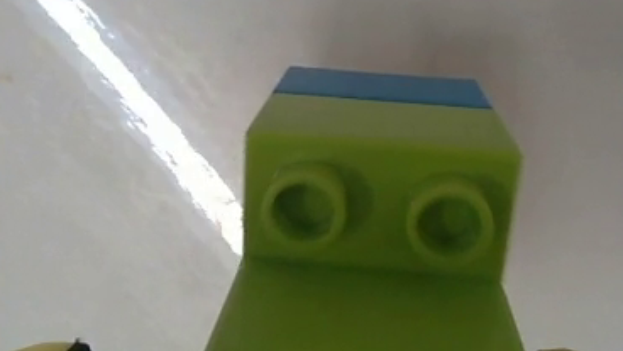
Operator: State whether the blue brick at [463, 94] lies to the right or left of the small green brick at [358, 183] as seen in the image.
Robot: right
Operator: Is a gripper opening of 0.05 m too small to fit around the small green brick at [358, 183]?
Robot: no
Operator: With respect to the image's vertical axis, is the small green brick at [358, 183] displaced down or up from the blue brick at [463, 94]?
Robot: down
